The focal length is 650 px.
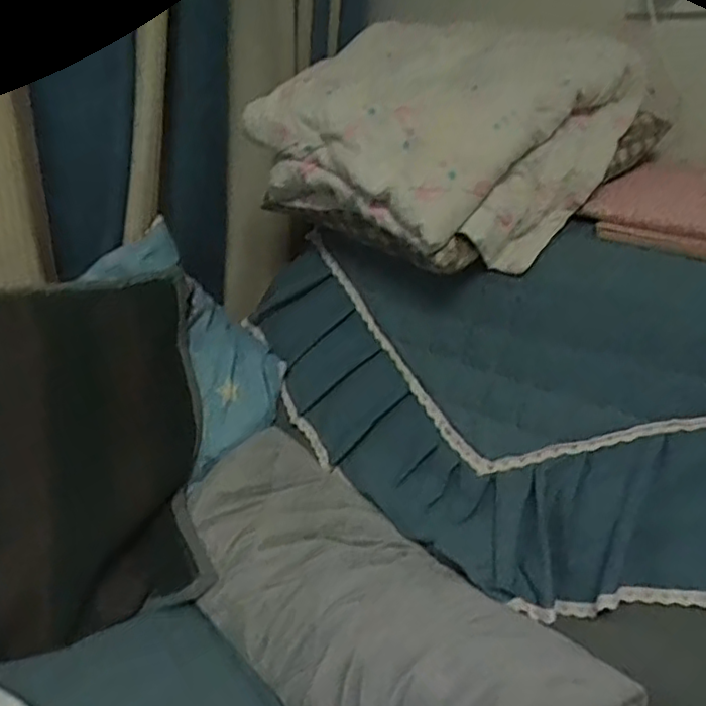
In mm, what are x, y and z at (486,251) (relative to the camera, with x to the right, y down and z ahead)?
(144, -109, 705)

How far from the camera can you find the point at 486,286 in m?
0.732

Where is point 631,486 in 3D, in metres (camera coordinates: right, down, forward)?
(0.259, 0.124, 0.607)

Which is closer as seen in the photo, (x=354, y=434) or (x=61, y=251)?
(x=354, y=434)

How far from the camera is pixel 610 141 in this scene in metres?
0.745

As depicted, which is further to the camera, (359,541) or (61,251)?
(61,251)

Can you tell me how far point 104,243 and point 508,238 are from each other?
53.7 centimetres

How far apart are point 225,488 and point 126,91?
52.4cm

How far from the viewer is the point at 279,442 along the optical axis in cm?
85.7

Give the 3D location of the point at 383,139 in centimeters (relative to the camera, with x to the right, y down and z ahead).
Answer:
(3.4, -23.3, 71.5)

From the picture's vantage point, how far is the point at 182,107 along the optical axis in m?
0.910

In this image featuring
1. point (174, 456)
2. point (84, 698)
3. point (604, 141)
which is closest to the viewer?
point (84, 698)

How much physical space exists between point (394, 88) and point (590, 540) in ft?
1.718

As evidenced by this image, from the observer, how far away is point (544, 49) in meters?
0.756

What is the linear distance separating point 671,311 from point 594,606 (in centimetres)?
28.4

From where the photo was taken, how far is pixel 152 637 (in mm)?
721

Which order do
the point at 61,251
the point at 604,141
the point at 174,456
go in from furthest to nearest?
the point at 61,251 > the point at 174,456 > the point at 604,141

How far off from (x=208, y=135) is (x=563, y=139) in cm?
51.8

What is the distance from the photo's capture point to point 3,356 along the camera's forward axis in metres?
0.701

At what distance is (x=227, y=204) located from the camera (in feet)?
3.438

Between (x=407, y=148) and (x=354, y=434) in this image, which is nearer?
(x=407, y=148)

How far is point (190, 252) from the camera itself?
988 mm

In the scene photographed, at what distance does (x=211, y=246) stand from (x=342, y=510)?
1.596ft
